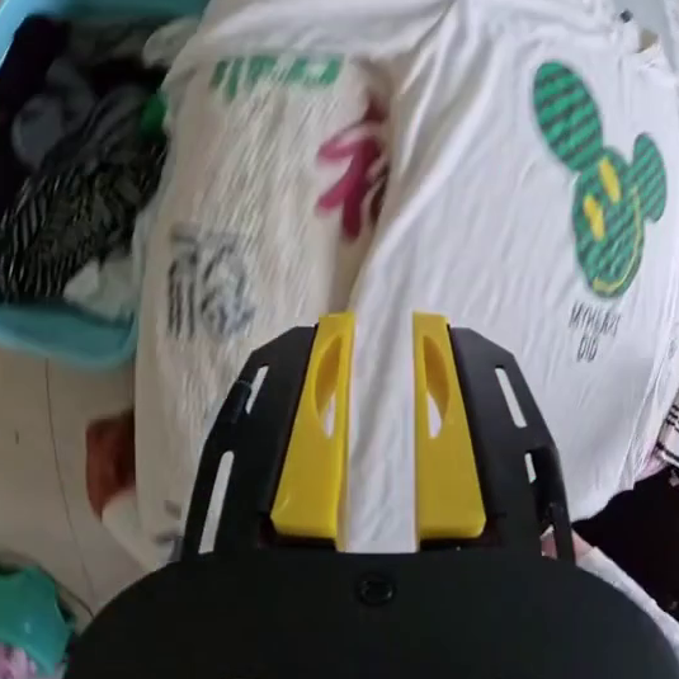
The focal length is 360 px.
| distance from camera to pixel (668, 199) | 13.1 in. |
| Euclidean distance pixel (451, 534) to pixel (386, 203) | 8.4 in. |
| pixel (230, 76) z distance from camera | 7.8 in. |
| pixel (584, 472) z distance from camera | 15.2 in. |
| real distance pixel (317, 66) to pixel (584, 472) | 21.1 in. |
